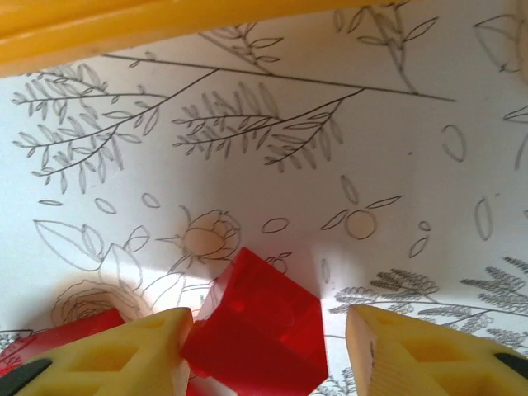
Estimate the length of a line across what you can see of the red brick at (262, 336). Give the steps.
Actual size ≈ 3.1 cm
Endpoints: (216, 308), (327, 377)
Size in the image = √((327 − 216)² + (377 − 308)²) = 131 px
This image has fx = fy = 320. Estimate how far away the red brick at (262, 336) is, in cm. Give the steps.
Depth = focal length × actual size / size in the image = 320 × 3.1 / 131 = 7.6 cm
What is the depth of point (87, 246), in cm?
10.8
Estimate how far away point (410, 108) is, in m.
0.09
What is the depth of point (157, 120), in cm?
9.3
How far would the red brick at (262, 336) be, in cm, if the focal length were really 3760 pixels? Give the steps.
Depth = focal length × actual size / size in the image = 3760 × 3.1 / 131 = 89.0 cm
